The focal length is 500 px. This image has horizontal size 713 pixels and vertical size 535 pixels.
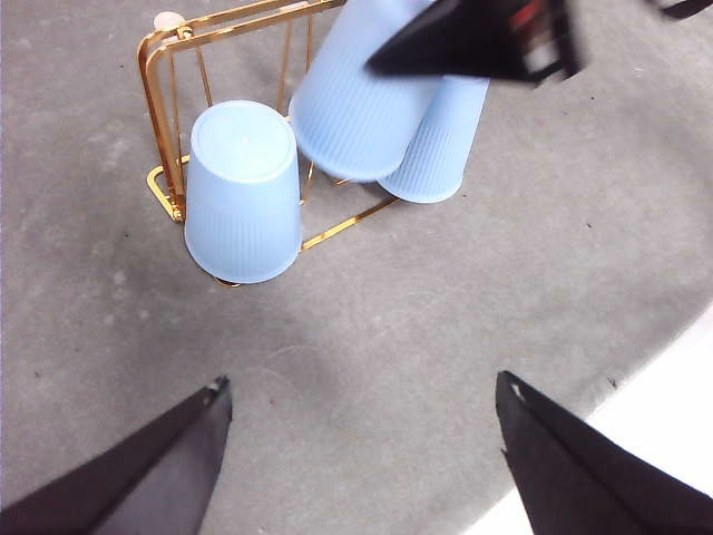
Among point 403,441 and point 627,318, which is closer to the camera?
point 403,441

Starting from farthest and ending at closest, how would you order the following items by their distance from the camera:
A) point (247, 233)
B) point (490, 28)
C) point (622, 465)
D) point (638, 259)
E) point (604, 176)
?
point (604, 176)
point (638, 259)
point (247, 233)
point (490, 28)
point (622, 465)

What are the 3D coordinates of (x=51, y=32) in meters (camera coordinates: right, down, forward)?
(-0.297, -0.223, 0.480)

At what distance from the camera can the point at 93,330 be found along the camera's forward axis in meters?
0.363

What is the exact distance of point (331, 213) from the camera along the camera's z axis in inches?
17.67

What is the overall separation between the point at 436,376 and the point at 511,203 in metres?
0.198

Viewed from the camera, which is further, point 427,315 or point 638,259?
point 638,259

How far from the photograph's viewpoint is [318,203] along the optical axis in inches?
17.76

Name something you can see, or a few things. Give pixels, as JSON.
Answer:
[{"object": "cupholder", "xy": [163, 187]}]

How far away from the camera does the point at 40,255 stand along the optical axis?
0.380m

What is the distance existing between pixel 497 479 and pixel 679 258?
0.302 m

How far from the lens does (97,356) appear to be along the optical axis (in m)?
0.355

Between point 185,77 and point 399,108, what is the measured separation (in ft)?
0.934

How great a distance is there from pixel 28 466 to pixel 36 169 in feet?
0.759

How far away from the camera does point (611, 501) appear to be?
0.074 meters

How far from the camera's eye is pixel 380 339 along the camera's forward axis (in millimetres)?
402

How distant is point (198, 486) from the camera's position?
4.06 inches

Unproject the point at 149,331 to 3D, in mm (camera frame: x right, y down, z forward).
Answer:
(-157, 46, 370)
